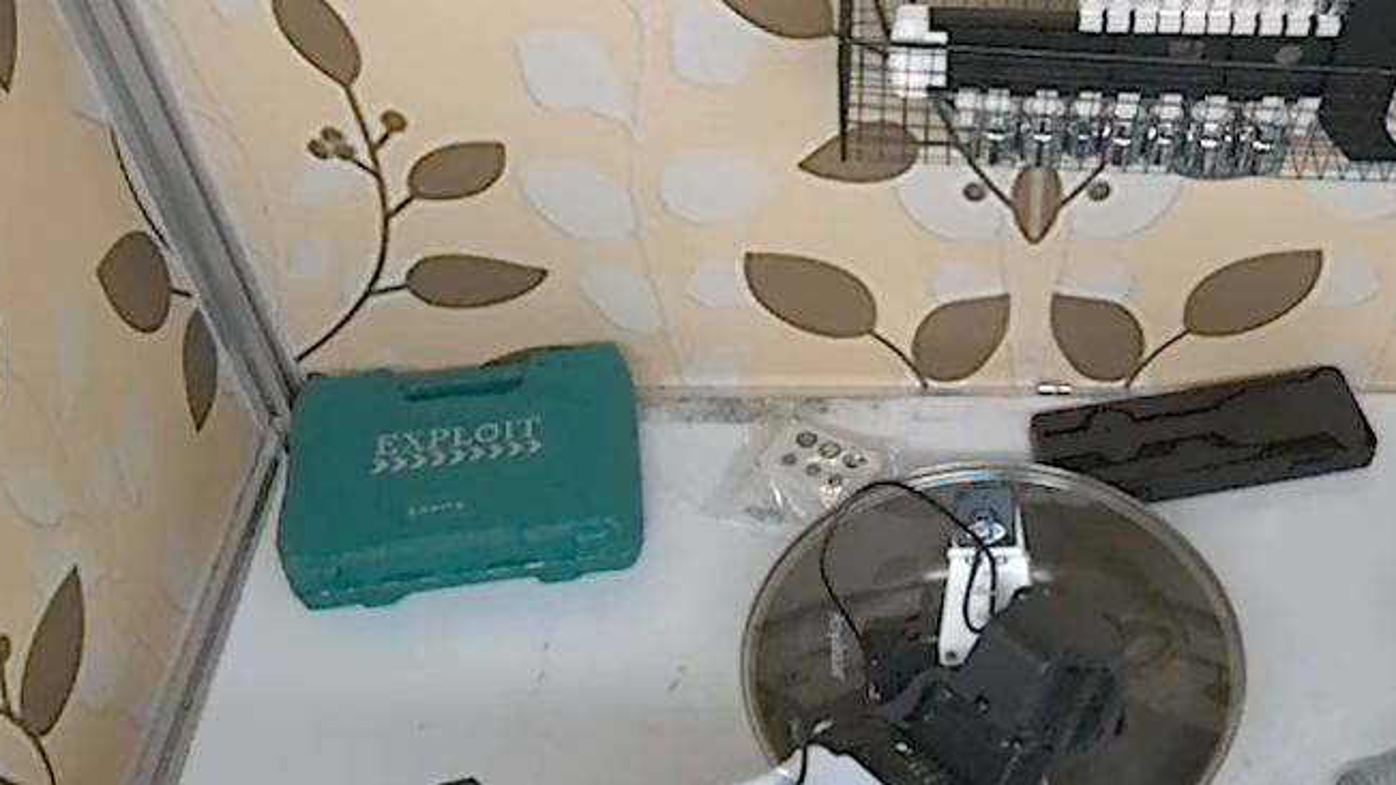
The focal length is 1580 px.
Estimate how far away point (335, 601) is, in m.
1.084
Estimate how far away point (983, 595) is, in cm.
78.4
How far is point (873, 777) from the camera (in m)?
0.660
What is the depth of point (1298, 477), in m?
1.165
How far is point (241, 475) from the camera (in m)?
1.243
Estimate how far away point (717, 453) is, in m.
1.192
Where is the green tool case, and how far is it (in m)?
(526, 457), 1.125 m
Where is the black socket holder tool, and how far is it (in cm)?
(1382, 56), 85.1 cm
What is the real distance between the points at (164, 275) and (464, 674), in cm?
36.4
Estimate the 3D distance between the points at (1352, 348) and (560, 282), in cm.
60.9
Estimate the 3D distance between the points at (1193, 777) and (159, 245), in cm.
80.2
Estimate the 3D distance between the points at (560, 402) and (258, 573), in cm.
24.6
